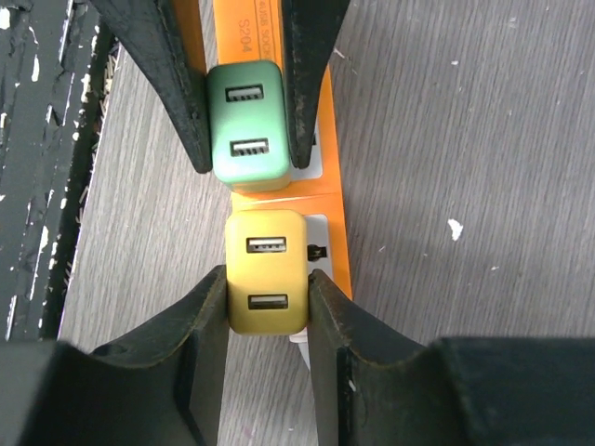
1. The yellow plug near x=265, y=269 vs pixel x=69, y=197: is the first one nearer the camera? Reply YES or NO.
YES
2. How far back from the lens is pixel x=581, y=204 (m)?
It's 0.203 meters away.
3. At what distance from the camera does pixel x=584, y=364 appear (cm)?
3.3 centimeters.
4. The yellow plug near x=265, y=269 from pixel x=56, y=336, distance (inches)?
Somewhere around 6.3 inches.
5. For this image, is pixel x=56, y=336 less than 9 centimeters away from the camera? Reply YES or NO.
NO
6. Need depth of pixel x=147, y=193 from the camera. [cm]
Roughly 20.8 centimeters.
